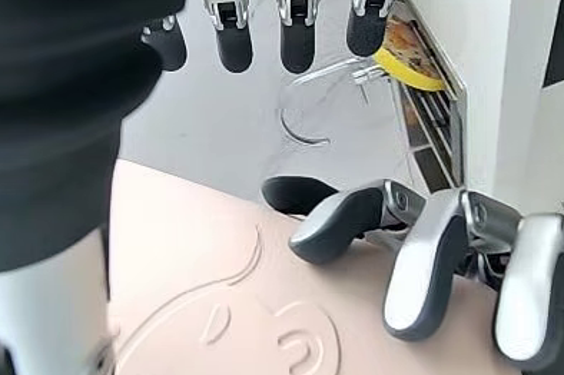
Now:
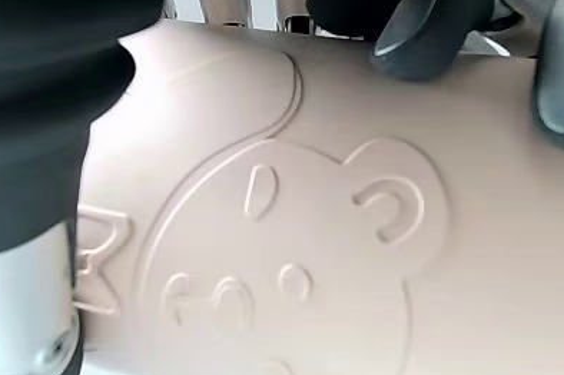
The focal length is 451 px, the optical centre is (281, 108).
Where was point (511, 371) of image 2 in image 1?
out of view
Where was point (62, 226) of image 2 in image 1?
on the gripper
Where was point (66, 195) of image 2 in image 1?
on the gripper
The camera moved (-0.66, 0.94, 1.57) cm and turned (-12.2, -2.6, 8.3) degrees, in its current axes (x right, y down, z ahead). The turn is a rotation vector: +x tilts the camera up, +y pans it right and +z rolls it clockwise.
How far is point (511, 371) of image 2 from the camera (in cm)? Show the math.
In image 1: out of view, so can't triangulate
Depth ≈ 7.1 cm
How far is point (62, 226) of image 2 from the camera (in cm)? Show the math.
In image 1: it moves with the camera, so can't triangulate
Depth ≈ 7.1 cm
